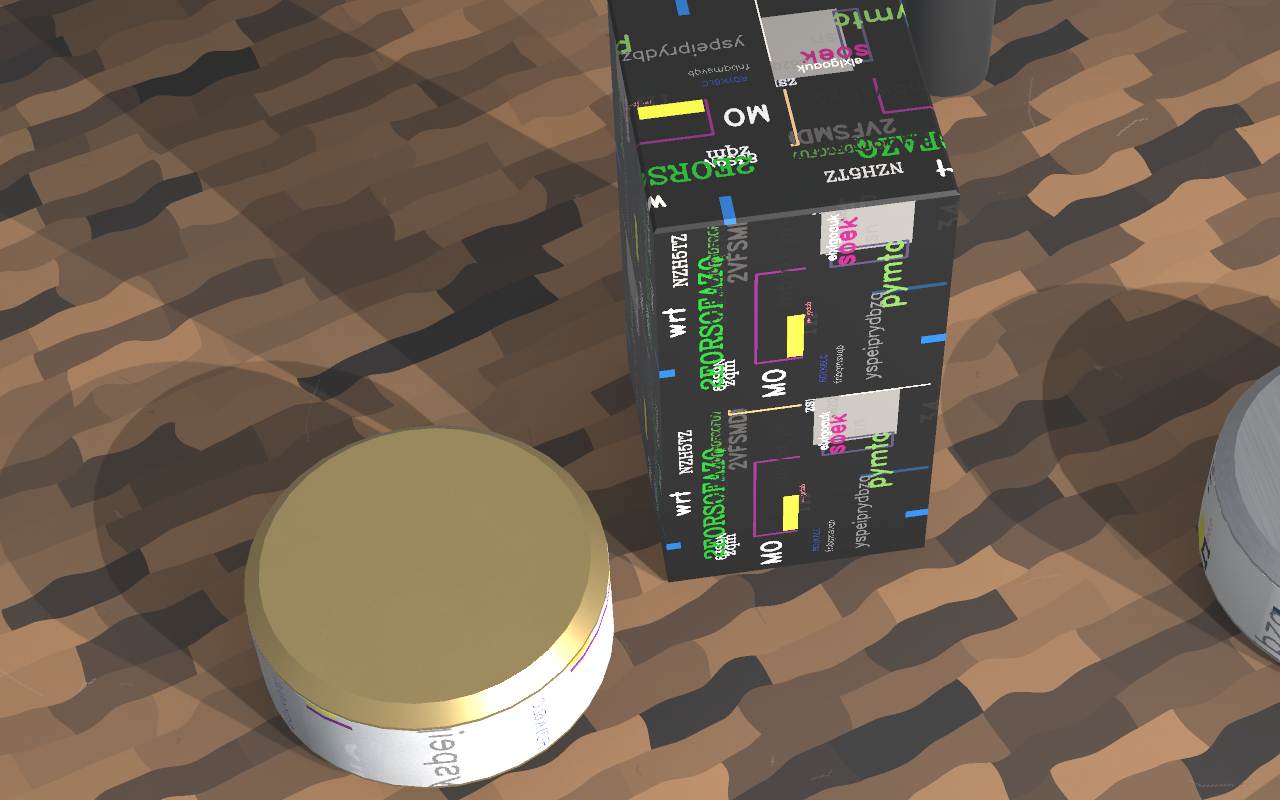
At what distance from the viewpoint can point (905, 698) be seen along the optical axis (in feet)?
1.933

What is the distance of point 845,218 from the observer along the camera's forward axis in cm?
51.4

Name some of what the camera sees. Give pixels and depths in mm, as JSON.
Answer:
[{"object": "box", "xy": [781, 275], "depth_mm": 526}]

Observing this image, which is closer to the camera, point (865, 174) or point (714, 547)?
point (865, 174)

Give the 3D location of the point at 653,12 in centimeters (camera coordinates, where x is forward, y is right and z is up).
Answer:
(54.9, 0.3, 8.6)

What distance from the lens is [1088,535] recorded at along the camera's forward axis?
0.616m

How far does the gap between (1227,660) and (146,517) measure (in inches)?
10.60

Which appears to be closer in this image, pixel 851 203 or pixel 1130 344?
pixel 851 203

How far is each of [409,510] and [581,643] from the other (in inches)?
2.13

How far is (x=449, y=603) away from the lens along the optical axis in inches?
22.36

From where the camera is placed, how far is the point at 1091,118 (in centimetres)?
70.4

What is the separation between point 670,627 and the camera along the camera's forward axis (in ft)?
1.980

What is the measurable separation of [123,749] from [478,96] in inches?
8.93

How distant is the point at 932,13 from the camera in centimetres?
68.7

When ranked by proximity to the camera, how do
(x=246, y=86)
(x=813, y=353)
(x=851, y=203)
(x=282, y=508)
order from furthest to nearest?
(x=246, y=86), (x=282, y=508), (x=813, y=353), (x=851, y=203)

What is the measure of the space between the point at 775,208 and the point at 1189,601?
0.165 metres

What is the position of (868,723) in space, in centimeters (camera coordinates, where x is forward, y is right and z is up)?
(58.5, 5.4, -7.6)

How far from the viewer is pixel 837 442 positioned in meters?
0.575
